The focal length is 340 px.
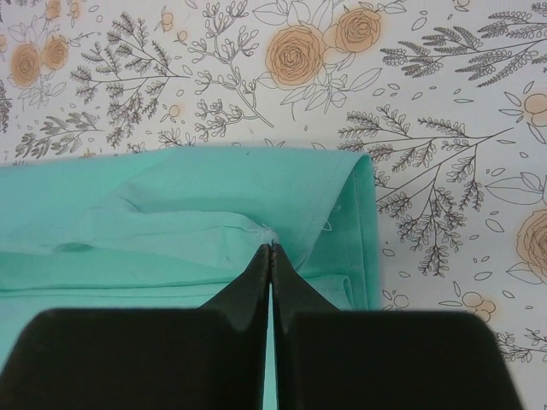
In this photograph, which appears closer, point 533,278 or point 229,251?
point 533,278

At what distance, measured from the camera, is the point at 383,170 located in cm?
19.7

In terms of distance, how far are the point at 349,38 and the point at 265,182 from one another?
10.1cm

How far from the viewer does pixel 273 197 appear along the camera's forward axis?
21.1 cm

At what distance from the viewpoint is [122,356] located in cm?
3.1

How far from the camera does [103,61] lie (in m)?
0.271

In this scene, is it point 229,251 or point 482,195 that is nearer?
point 482,195

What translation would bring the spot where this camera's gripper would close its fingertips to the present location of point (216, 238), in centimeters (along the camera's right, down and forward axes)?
(-3.6, 0.1, 7.3)

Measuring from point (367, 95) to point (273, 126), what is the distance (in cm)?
6.2

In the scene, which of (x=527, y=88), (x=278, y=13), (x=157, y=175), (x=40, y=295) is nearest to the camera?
(x=527, y=88)

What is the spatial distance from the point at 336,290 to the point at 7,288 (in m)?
0.315

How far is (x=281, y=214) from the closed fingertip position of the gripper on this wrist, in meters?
0.059

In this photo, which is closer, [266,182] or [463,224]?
[463,224]

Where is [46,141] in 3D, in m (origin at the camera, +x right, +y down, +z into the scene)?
(-0.204, -0.061, 0.299)

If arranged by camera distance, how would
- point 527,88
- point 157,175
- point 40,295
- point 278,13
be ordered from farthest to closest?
point 40,295, point 157,175, point 278,13, point 527,88

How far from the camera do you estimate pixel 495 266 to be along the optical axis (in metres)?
0.178

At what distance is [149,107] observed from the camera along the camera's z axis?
25.6 cm

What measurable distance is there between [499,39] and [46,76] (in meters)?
0.345

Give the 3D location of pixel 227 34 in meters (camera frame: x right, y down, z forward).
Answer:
(-0.032, -0.120, 0.230)

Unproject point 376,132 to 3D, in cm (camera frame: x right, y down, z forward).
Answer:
(6.0, -4.5, 19.7)

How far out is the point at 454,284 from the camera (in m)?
0.185

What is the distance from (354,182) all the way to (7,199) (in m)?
0.320

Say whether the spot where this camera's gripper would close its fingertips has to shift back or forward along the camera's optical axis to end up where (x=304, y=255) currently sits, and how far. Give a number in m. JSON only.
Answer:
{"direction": "forward", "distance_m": 0.043}

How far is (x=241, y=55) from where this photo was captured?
0.227 meters

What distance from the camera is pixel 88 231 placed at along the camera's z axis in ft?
0.882

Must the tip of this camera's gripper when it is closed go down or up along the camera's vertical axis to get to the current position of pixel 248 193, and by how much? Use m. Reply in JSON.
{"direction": "up", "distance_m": 0.029}

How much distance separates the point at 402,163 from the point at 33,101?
322 mm
